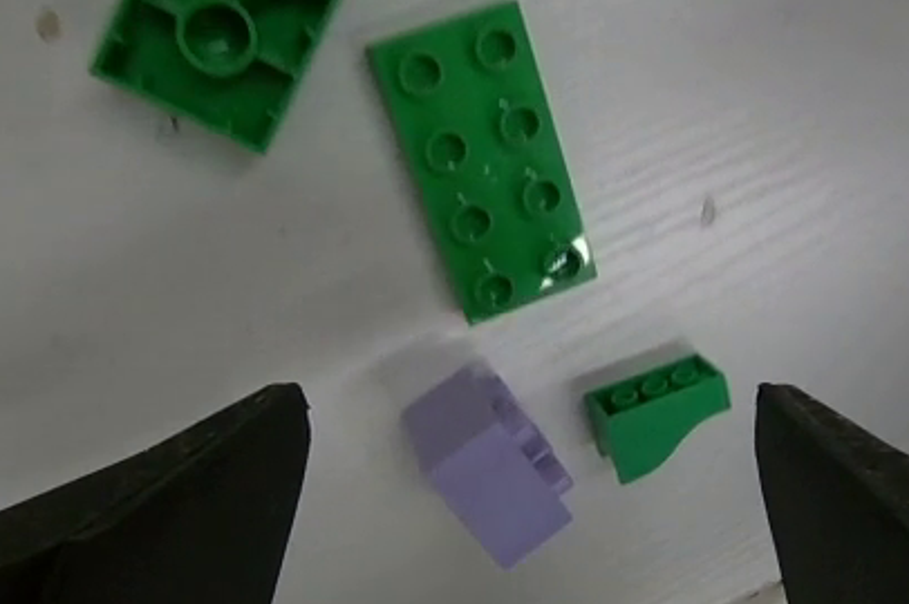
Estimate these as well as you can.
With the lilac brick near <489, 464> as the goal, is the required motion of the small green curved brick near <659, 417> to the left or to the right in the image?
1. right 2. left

2.

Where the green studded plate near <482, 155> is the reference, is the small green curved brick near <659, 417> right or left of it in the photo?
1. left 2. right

2.

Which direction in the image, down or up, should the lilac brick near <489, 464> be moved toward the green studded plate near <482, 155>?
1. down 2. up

2.

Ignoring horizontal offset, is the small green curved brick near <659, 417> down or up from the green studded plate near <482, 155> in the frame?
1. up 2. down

2.

